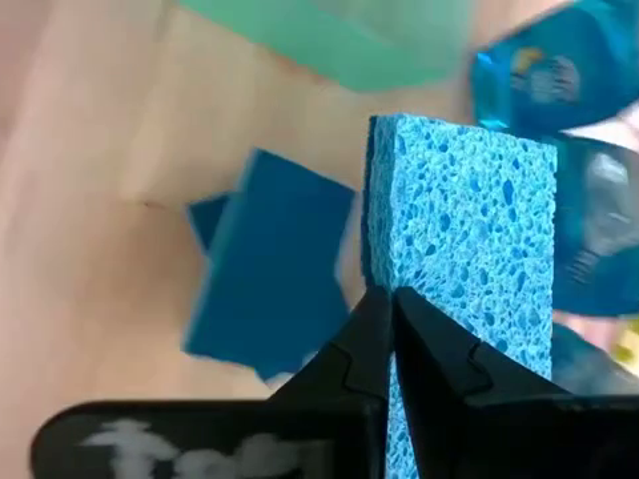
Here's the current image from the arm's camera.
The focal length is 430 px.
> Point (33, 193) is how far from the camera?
209 millimeters.
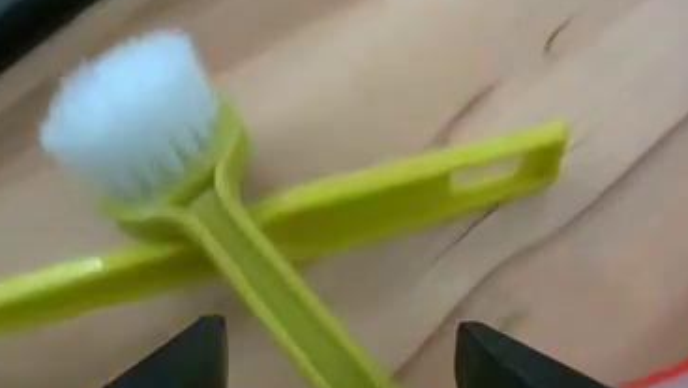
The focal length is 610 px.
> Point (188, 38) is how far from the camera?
175 millimeters.
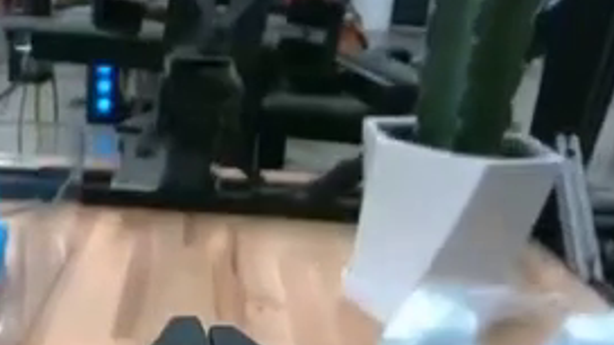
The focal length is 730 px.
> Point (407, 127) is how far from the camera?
584 millimeters.
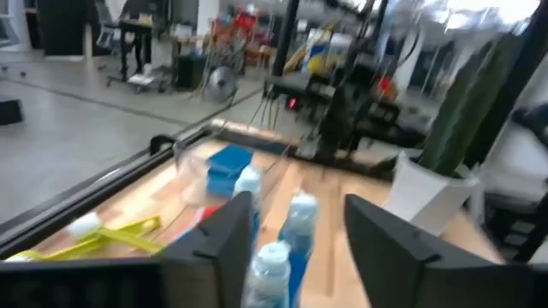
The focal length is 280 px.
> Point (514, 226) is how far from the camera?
720 millimeters.
